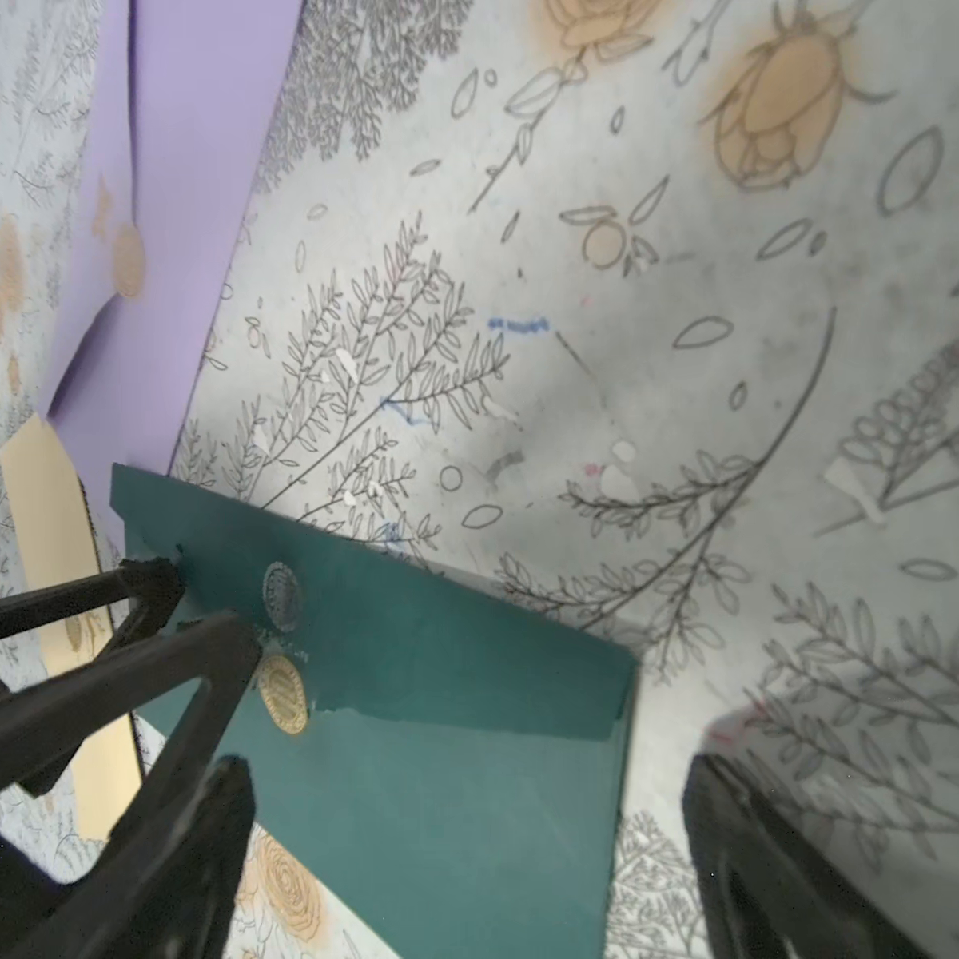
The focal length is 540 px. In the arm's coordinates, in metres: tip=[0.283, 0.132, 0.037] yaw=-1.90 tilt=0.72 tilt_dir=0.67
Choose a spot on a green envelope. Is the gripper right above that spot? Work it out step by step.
Green envelope: pixel (440, 793)
Going straight down, the gripper lands at: (540, 724)
Error right in the image ≈ -0.029 m
Error up in the image ≈ -0.028 m
Image right, in the arm's axes = (cos(yaw), sin(yaw)) = (cos(-1.90), sin(-1.90)) = (-0.323, -0.946)
Image up, in the arm's axes = (-sin(yaw), cos(yaw)) = (0.946, -0.323)
Move = error right · image right + error up · image up = -0.029 · (-0.323, -0.946) + (-0.028) · (0.946, -0.323) = (-0.017, 0.036) m
New position = tip + move = (0.283, 0.132) + (-0.017, 0.036) = (0.266, 0.168) m
Length of the move = √((-0.017)² + 0.036²) = 0.040 m
Lined up (within 0.02 m)? 0.040 ≥ 0.02, so no
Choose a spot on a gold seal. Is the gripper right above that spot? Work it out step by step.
Gold seal: pixel (280, 684)
Going straight down, the gripper lands at: (540, 724)
Error right in the image ≈ -0.094 m
Error up in the image ≈ -0.019 m (measured in the arm's xy plane; from this camera angle, the point appears above the landing spot)
Image right, in the arm's axes = (cos(yaw), sin(yaw)) = (cos(-1.90), sin(-1.90)) = (-0.323, -0.946)
Image up, in the arm's axes = (-sin(yaw), cos(yaw)) = (0.946, -0.323)
Move = error right · image right + error up · image up = -0.094 · (-0.323, -0.946) + (-0.019) · (0.946, -0.323) = (0.012, 0.095) m
New position = tip + move = (0.283, 0.132) + (0.012, 0.095) = (0.295, 0.227) m
Length of the move = √(0.012² + 0.095²) = 0.096 m
Lined up (within 0.02 m)? 0.096 ≥ 0.02, so no
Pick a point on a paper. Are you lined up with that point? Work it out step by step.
Paper: pixel (46, 504)
Going straight down, the gripper lands at: (540, 724)
Error right in the image ≈ -0.297 m
Error up in the image ≈ 0.017 m
Image right, in the arm's axes = (cos(yaw), sin(yaw)) = (cos(-1.90), sin(-1.90)) = (-0.323, -0.946)
Image up, in the arm's axes = (-sin(yaw), cos(yaw)) = (0.946, -0.323)
Move = error right · image right + error up · image up = -0.297 · (-0.323, -0.946) + 0.017 · (0.946, -0.323) = (0.112, 0.275) m
New position = tip + move = (0.283, 0.132) + (0.112, 0.275) = (0.395, 0.407) m
Length of the move = √(0.112² + 0.275²) = 0.297 m
Lined up (within 0.02 m)? 0.297 ≥ 0.02, so no
